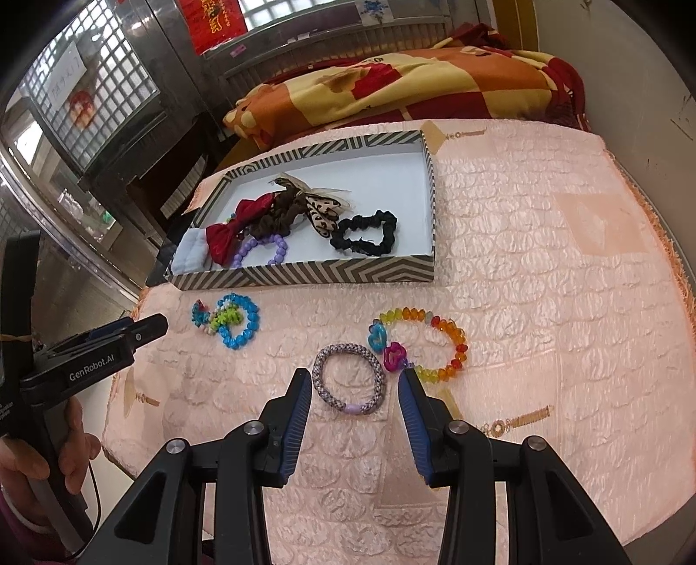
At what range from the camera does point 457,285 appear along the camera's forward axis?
219 mm

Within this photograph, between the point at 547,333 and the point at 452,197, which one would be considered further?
the point at 452,197

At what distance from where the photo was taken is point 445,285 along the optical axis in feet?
0.73

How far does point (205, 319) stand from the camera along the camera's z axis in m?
0.27

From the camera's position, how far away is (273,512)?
163 mm

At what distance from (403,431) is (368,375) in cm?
5.2

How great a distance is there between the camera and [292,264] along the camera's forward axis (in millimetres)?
228

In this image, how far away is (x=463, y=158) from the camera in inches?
11.88

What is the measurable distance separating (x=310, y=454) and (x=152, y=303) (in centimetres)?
33.2

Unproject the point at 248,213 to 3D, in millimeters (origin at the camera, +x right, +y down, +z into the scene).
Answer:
(-125, -115, 297)

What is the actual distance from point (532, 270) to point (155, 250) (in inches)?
60.88

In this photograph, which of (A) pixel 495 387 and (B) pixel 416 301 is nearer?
(A) pixel 495 387

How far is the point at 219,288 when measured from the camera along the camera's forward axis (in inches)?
11.65

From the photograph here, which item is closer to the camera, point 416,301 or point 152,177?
point 416,301

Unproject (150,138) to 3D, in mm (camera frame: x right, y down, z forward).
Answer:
(-701, -592, 598)

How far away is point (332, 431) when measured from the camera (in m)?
0.19

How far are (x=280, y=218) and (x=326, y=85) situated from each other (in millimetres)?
265
